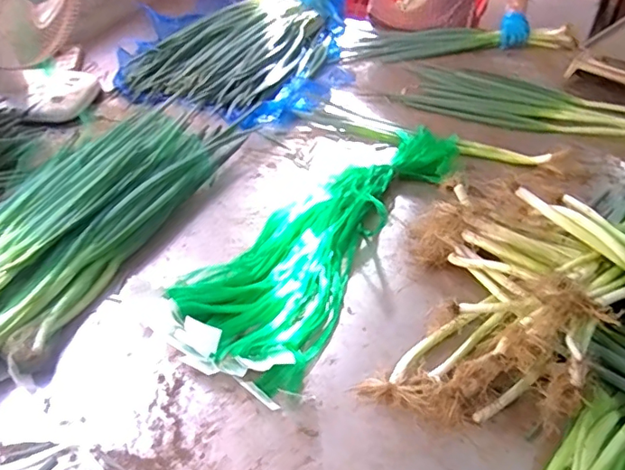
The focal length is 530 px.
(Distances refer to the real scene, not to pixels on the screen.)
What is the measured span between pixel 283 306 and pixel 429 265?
27.7cm

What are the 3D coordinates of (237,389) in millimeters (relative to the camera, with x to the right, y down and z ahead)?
(-108, 223, 773)

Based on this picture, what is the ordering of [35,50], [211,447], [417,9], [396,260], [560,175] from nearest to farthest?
1. [211,447]
2. [396,260]
3. [560,175]
4. [35,50]
5. [417,9]

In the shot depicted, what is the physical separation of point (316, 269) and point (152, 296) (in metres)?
0.273

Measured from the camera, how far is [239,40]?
145.3cm

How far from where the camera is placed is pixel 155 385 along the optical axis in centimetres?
78.0

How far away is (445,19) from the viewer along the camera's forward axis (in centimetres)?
159.4

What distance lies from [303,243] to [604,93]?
915 mm

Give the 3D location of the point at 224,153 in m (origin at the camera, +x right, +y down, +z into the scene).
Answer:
(-0.195, -0.181, 1.183)

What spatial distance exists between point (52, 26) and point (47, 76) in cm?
14.5

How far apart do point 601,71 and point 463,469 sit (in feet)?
3.609

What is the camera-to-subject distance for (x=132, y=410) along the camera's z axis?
752mm

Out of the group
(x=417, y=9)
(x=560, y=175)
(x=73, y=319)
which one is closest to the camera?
(x=73, y=319)

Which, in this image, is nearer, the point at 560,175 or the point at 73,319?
the point at 73,319

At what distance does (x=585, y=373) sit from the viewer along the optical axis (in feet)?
2.210

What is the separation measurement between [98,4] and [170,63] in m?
0.437

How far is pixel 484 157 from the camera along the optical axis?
116.1 cm

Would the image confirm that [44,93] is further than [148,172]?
Yes

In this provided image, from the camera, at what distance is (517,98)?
1.339 metres

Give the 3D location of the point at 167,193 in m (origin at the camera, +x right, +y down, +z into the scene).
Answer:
(-0.276, -0.078, 1.017)

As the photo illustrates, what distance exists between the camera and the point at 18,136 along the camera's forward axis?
46.34 inches

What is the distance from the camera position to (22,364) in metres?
0.784

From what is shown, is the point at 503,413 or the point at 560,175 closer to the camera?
the point at 503,413
